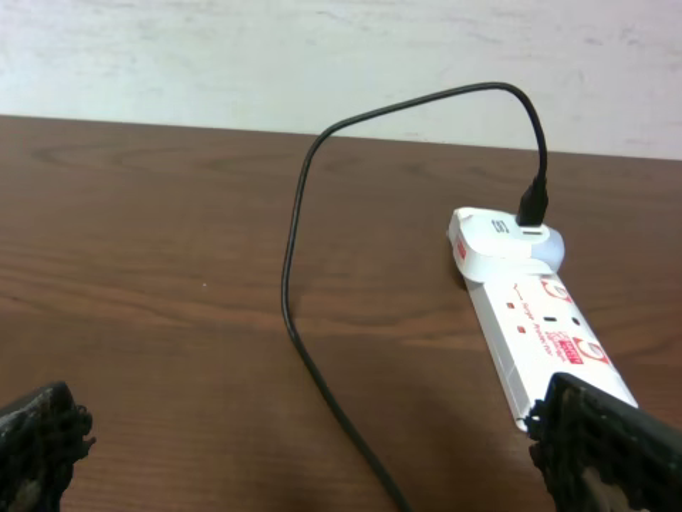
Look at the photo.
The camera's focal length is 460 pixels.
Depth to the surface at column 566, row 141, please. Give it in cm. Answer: 60.0
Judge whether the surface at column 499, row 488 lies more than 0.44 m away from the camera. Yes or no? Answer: no
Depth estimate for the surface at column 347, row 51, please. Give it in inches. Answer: 20.9
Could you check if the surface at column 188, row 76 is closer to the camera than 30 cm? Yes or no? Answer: no
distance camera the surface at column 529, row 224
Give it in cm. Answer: 33.1
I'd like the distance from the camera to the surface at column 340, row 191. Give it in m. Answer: 0.466
